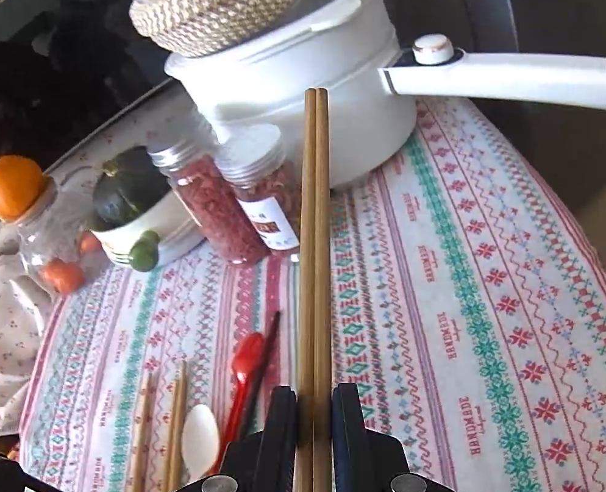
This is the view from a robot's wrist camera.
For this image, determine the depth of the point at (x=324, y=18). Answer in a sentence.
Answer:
The depth of the point at (x=324, y=18) is 33.0 centimetres.
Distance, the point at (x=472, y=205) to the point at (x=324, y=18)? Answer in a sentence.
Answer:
The estimated distance from the point at (x=324, y=18) to the point at (x=472, y=205) is 20.6 centimetres.
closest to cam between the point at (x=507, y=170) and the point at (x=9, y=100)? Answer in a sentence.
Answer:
Of the point at (x=507, y=170) and the point at (x=9, y=100), the one in front from the camera's view is the point at (x=507, y=170).
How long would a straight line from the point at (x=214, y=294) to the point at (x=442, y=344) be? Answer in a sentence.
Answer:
The distance of the point at (x=214, y=294) from the point at (x=442, y=344) is about 22.8 centimetres.
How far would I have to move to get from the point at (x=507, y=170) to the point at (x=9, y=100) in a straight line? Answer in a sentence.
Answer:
The vector from the point at (x=507, y=170) to the point at (x=9, y=100) has a length of 61.1 centimetres.
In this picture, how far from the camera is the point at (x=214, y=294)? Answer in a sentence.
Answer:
The range from the camera to the point at (x=214, y=294) is 42.9 centimetres.
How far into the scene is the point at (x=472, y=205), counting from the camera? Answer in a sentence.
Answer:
Along the camera's viewing axis, the point at (x=472, y=205) is 37.8 centimetres out.
